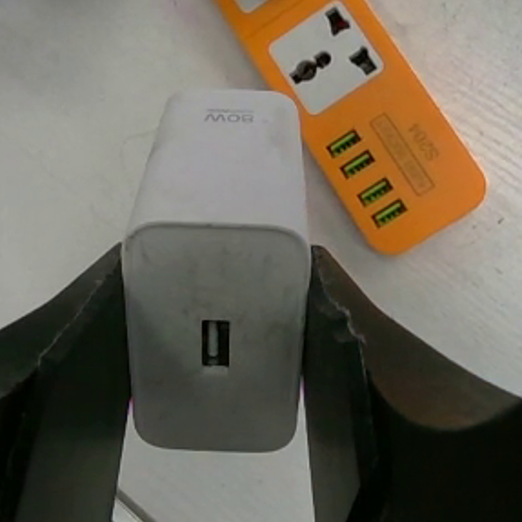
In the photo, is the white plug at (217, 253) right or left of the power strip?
left
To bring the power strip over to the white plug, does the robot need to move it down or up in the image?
down
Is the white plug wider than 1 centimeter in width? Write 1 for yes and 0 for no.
1
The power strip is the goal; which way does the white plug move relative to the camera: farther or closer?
farther
